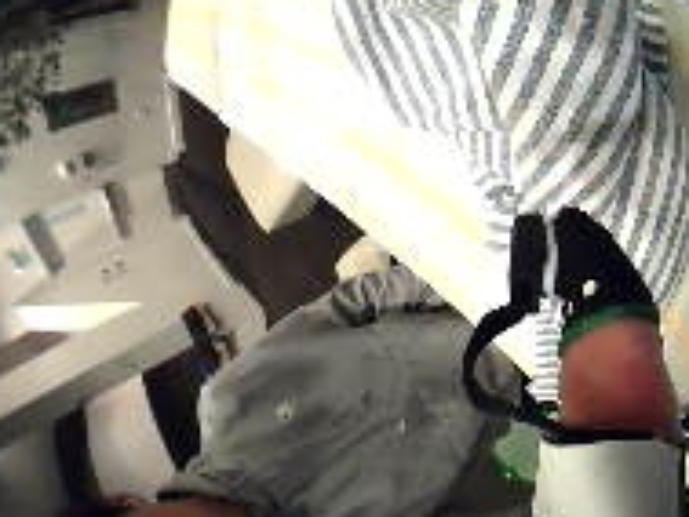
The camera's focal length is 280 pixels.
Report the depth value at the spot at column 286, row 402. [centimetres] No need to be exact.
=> It's about 39 centimetres away.
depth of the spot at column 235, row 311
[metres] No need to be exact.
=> About 2.75 metres from the camera.
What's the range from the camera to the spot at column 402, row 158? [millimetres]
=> It's 231 millimetres away.
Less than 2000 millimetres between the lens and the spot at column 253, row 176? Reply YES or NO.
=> YES
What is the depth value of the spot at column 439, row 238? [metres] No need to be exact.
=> 0.24 metres from the camera.
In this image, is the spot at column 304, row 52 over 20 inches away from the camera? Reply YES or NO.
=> NO
